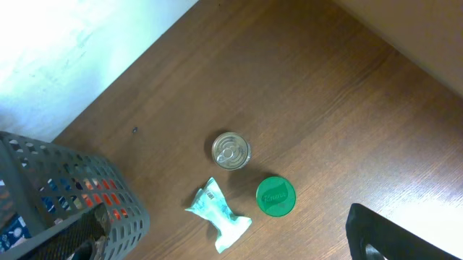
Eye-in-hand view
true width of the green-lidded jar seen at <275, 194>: 6.5 cm
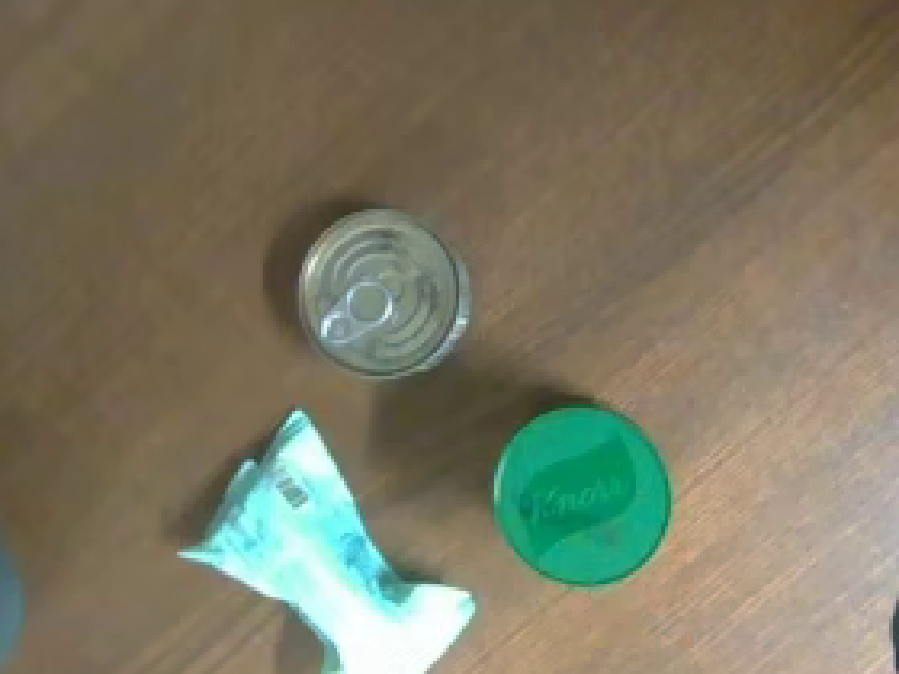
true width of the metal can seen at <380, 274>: 7.9 cm
